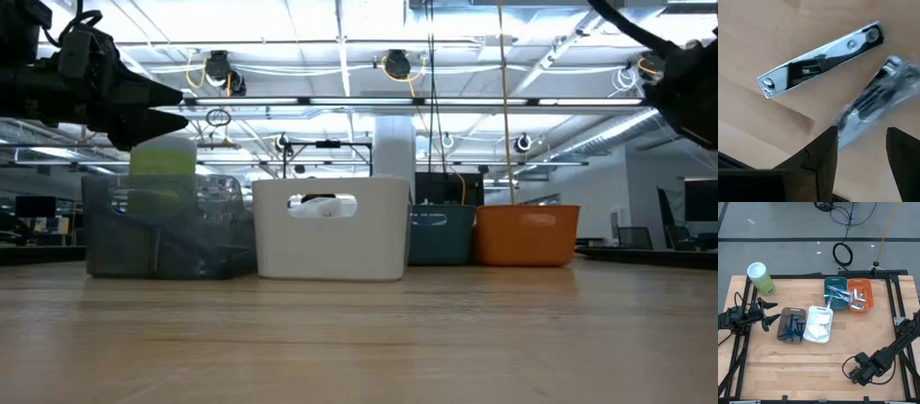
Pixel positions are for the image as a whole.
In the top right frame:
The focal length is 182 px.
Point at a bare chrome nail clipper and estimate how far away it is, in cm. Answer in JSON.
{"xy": [821, 58], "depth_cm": 10.1}
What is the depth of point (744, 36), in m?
0.112
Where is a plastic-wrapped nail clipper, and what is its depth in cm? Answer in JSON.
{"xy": [879, 97], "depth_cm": 10.6}
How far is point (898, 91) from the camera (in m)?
0.103
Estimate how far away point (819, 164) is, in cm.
6.2
